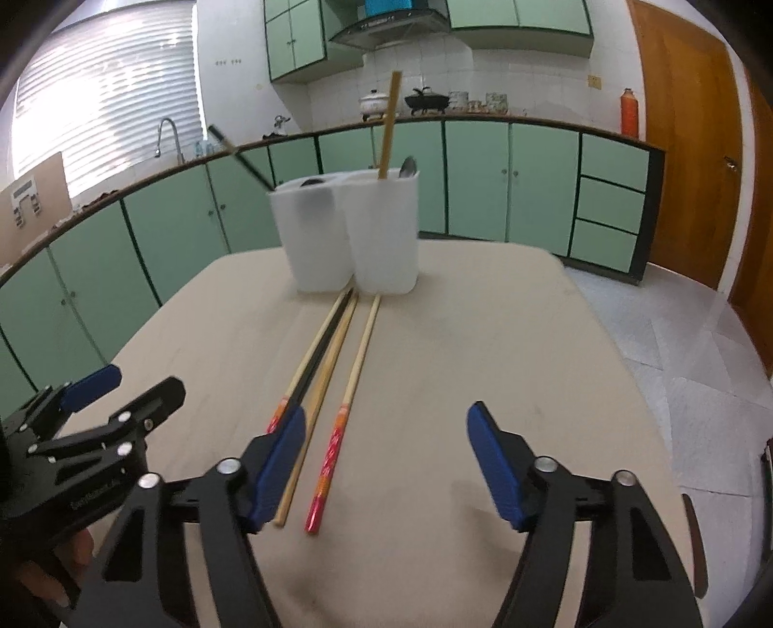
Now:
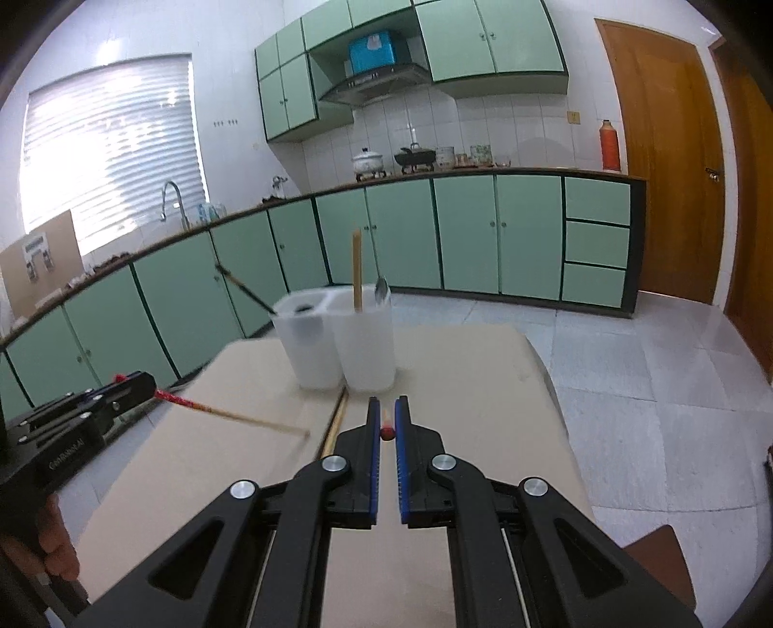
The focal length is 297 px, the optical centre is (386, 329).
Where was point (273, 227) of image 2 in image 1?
[272, 162]
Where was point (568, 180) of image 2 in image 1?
[586, 137]
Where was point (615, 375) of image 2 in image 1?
[622, 337]
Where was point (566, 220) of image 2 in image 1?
[581, 176]
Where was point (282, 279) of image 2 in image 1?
hidden
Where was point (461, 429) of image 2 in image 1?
[506, 338]
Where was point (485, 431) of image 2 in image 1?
[535, 342]
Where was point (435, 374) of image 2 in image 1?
[464, 280]
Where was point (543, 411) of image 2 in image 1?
[595, 328]
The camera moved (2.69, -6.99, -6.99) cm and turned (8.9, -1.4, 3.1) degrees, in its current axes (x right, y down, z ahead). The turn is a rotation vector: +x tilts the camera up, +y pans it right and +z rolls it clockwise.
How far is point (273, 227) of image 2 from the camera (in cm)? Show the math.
In image 1: (272, 162)
Lens distortion: too large to triangulate
Depth by eye: about 174.3 cm
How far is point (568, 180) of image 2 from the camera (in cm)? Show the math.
In image 1: (586, 137)
Lens distortion: too large to triangulate
Depth by eye: about 112.2 cm
